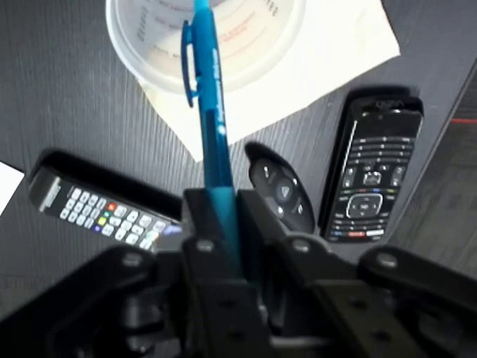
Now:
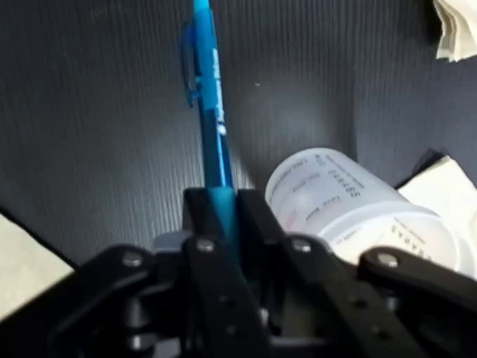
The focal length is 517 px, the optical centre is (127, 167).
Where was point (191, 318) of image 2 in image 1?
on the gripper
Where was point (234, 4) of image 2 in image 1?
out of view
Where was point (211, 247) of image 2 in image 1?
on the gripper
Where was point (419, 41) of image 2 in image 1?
out of view
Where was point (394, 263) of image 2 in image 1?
on the gripper
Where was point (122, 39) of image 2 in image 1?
out of view
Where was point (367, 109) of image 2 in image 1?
out of view
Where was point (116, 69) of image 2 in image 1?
out of view
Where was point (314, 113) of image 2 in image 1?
out of view
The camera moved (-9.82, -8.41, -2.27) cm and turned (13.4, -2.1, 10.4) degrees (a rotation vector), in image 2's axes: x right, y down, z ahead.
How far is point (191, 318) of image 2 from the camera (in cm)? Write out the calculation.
In image 1: it moves with the camera, so can't triangulate
Estimated depth ≈ 10.0 cm
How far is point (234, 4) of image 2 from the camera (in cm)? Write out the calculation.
In image 1: out of view, so can't triangulate
Estimated depth ≈ 31.1 cm
